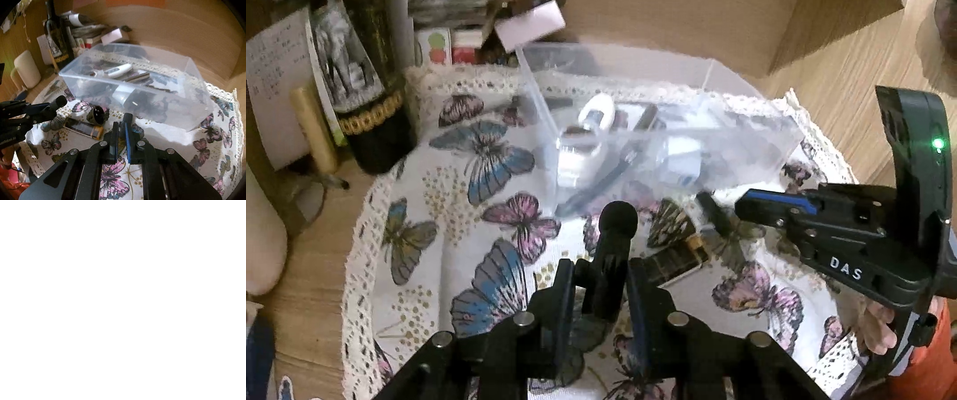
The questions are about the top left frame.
Q1. How far is the foam-headed stick at (60,100) to the round brown plug at (98,117)? (Unit: millimeters) Format: JSON
A1. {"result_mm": 69}

Q2. How far away does the foam-headed stick at (60,100) sit from the point where this was shot? (Unit: millimeters) Format: JSON
A2. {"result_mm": 132}

Q3. Please tell me the depth of the round brown plug at (98,117) as seen from the camera. (Unit: millimeters) Format: JSON
A3. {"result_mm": 153}

